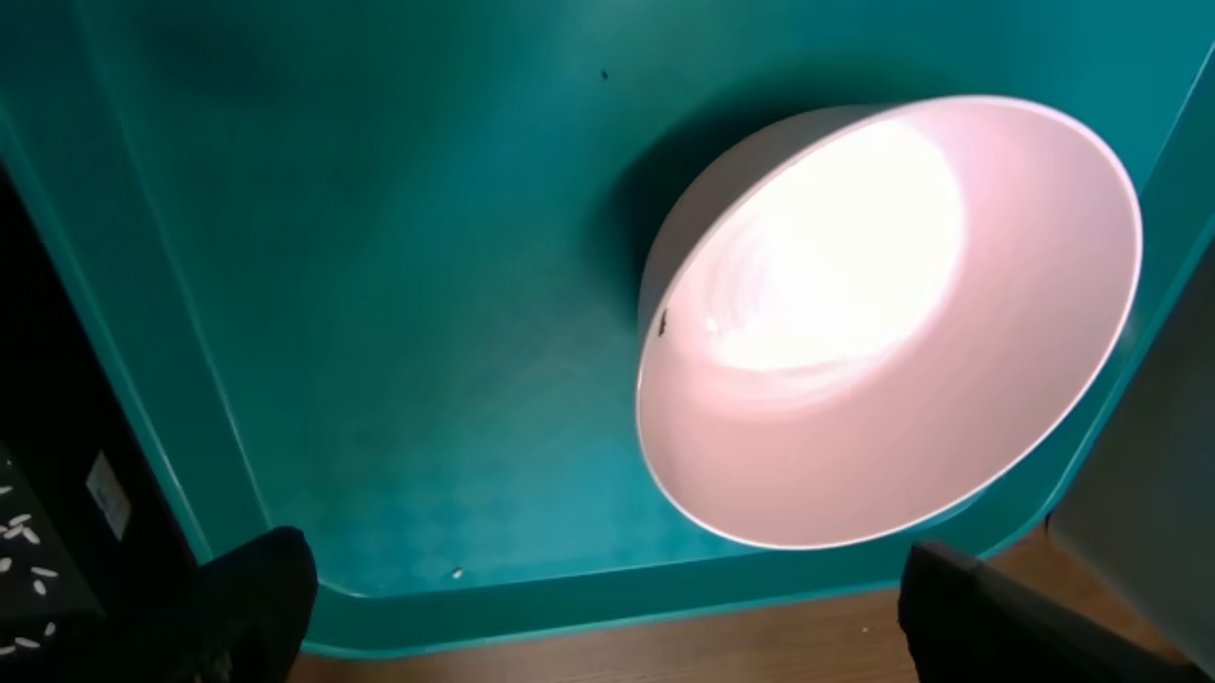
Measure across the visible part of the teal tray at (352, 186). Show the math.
True size: about 30.0 cm
Opposite edges: (88, 329), (1155, 329)
Apparent size = 1155 - 88 = 1067 px
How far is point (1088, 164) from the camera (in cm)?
12.3
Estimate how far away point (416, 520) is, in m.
0.208
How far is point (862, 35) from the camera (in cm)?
14.8
